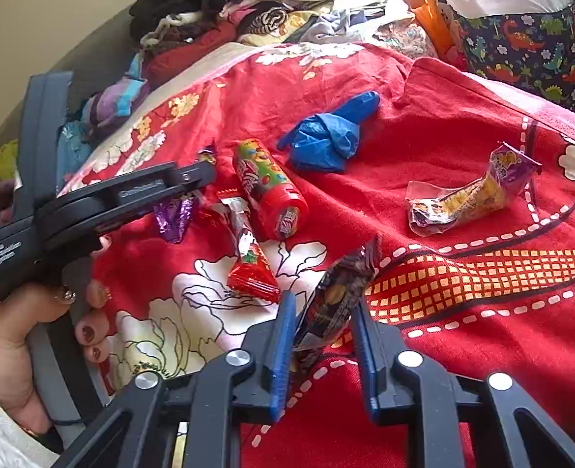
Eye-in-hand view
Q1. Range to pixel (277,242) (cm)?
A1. Roughly 19.4 cm from the viewpoint.

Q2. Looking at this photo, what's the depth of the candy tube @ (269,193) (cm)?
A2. About 18.7 cm from the camera.

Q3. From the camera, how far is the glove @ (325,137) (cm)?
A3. About 21.3 cm.

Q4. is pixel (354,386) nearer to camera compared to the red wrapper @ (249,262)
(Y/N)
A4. Y.

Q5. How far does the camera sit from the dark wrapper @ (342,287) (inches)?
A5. I'd estimate 4.1 in.

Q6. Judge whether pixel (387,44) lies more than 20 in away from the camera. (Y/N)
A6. Y.

